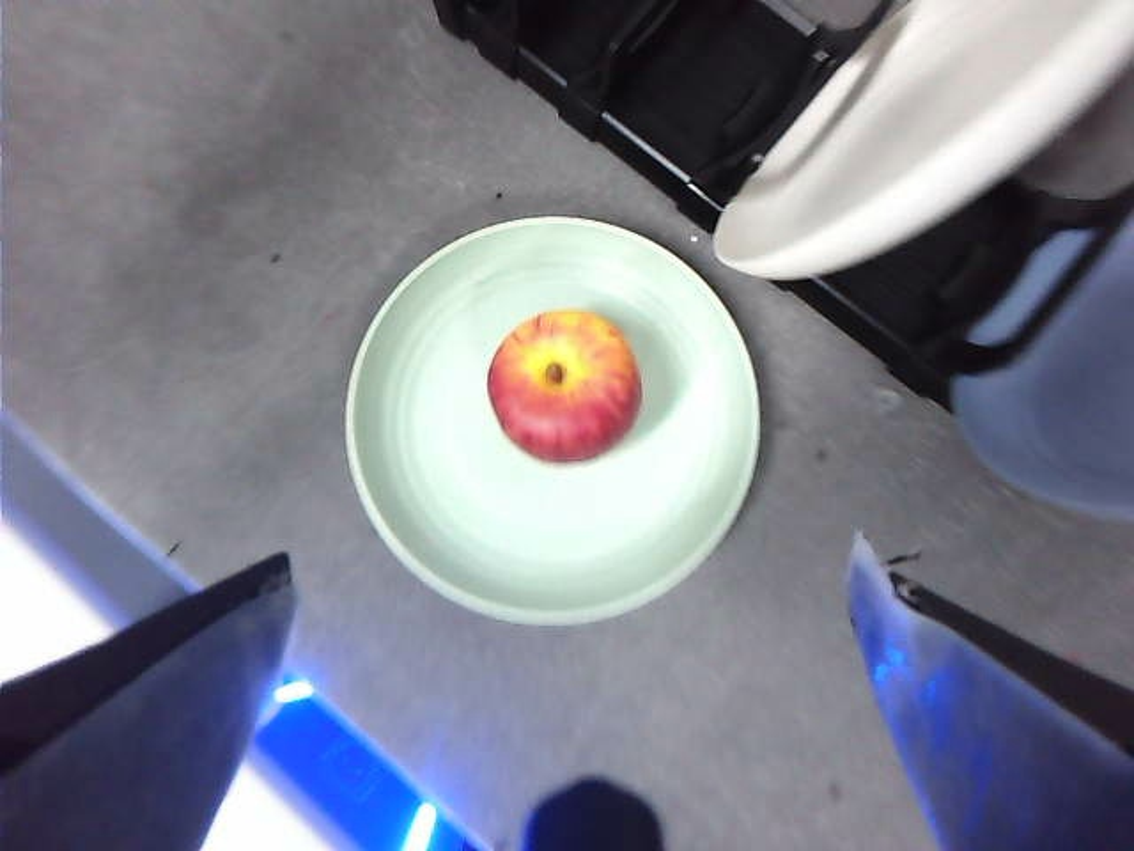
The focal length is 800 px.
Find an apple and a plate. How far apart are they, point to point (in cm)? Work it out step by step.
Apple: pixel (564, 382), depth ≈ 34.0 cm
Plate: pixel (525, 539), depth ≈ 39.6 cm
Gap across the image ≈ 7.8 cm
Depth gap = 39.6 − 34.0 = 5.6 cm
Straight-line distance = √(gap across the image² + depth gap²) = √(7.8² + 5.6²) = 9.6 cm
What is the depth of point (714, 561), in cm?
40.1
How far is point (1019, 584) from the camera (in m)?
0.398
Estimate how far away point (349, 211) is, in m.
0.420
